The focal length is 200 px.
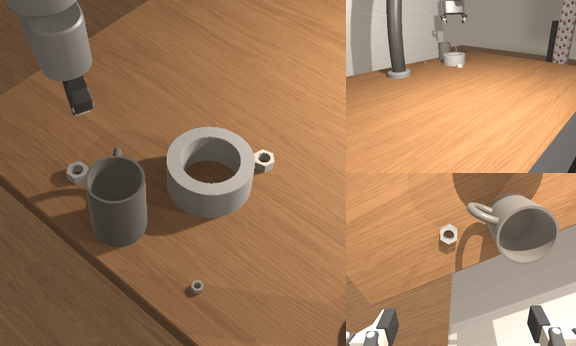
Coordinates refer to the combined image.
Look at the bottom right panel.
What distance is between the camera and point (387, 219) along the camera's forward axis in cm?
30.4

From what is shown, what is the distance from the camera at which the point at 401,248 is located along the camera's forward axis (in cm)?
32.6

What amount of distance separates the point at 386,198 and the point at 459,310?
0.595 m

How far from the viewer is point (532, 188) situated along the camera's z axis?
285 millimetres

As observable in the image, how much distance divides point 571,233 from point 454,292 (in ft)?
1.986

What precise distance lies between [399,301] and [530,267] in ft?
3.132

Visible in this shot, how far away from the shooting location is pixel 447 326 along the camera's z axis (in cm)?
151.2

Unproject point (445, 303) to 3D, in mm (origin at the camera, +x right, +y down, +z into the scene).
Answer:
(-107, 309, 1416)

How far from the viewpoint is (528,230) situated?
296 millimetres

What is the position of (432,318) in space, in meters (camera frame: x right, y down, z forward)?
(-0.208, 0.434, 1.478)

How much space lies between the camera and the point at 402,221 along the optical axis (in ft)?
1.002

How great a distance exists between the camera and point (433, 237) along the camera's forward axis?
31.7 cm

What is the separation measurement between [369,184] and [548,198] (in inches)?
10.21

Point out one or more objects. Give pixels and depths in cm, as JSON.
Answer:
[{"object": "mug", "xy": [520, 229], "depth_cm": 30.8}, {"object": "nut", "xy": [447, 239], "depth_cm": 31.0}]

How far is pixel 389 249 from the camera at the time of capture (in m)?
0.326
